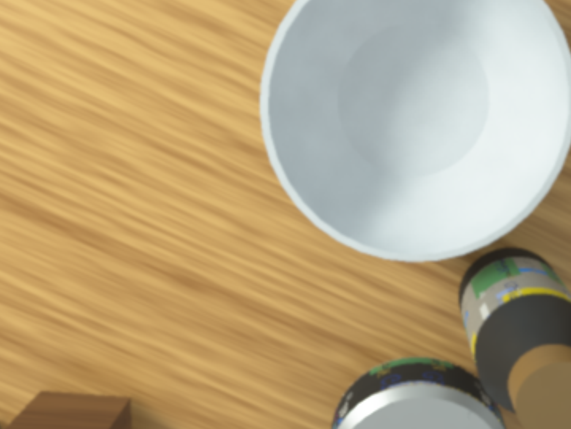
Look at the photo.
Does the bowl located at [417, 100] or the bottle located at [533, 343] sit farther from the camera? The bowl is further away.
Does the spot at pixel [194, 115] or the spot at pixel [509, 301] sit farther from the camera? The spot at pixel [194, 115] is further away.
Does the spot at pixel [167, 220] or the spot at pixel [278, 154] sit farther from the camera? The spot at pixel [167, 220] is further away.
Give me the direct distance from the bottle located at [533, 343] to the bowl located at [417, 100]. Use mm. Just about 115 millimetres.
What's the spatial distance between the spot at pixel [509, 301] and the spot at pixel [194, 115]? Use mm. Roughly 156 millimetres in a straight line.
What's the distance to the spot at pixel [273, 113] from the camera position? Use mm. It's 268 millimetres away.
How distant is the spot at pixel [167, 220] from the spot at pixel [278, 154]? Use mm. I'd say 78 millimetres.
